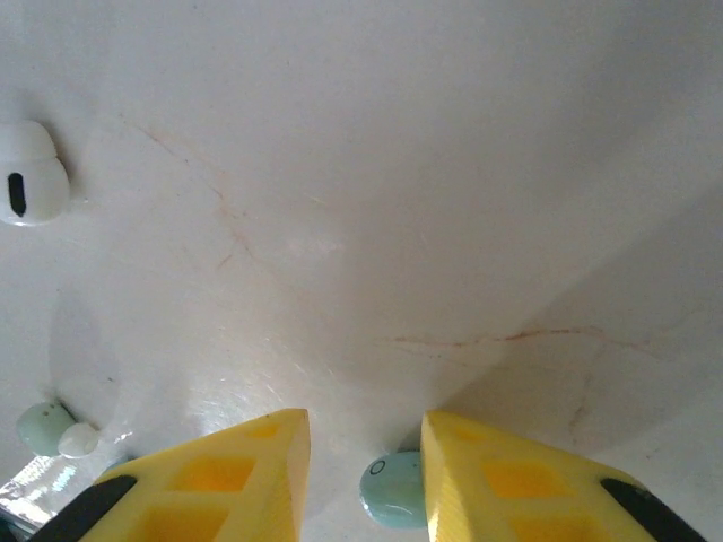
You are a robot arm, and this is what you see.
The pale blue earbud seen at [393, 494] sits 9 cm from the camera.
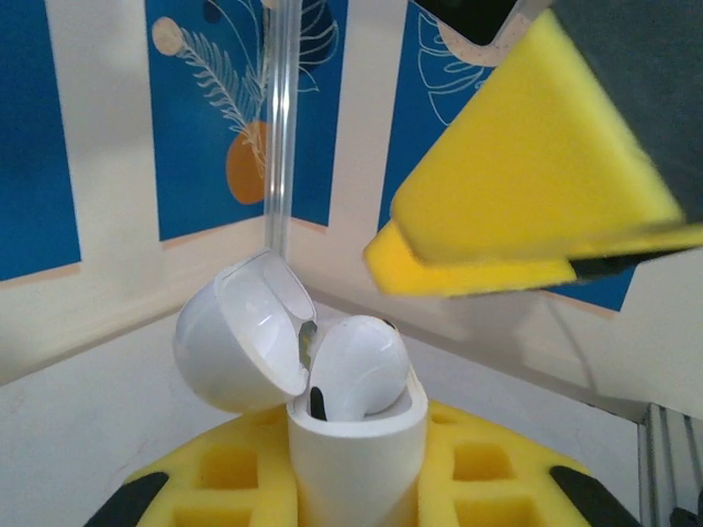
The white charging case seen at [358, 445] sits 5 cm from the camera.
